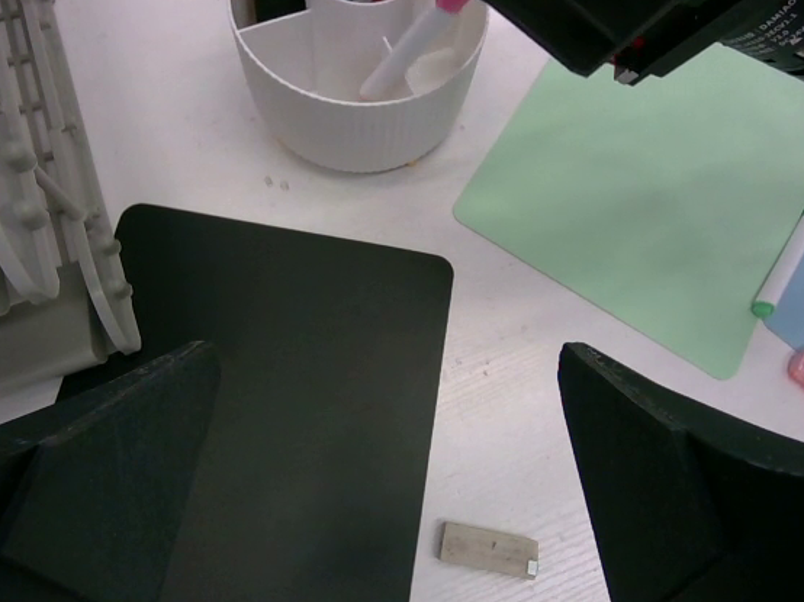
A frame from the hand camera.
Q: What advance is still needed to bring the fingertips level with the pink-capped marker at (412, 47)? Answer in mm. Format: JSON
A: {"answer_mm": 190}
